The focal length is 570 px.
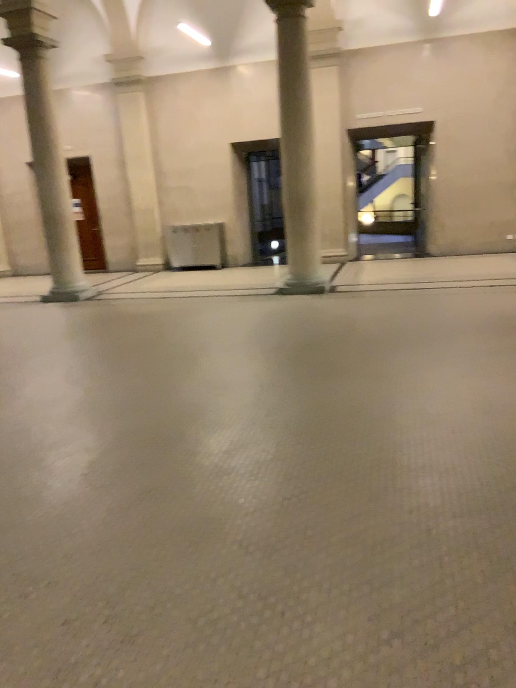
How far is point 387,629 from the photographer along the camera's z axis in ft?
6.75

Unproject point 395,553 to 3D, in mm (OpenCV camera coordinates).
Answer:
(595, 935, 2473)

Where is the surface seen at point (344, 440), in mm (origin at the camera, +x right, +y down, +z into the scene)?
(550, 658, 3623)

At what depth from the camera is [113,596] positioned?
7.66ft

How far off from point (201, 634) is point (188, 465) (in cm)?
140

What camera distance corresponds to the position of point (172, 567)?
2.49 metres

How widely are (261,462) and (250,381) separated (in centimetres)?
152

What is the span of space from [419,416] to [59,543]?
239 cm

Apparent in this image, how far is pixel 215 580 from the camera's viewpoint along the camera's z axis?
2.38 metres

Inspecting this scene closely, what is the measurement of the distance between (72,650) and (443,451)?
224 centimetres

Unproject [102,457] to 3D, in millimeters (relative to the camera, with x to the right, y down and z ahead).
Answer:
(-979, 762, 3637)

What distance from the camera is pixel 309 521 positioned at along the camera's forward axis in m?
2.76

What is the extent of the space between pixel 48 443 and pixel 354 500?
2.15 m

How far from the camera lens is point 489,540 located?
2.53 meters

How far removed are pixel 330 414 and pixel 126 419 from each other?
1.50 metres

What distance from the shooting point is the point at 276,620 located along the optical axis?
2.13 meters

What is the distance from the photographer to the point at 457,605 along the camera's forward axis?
215 cm

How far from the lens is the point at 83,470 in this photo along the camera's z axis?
3.47m
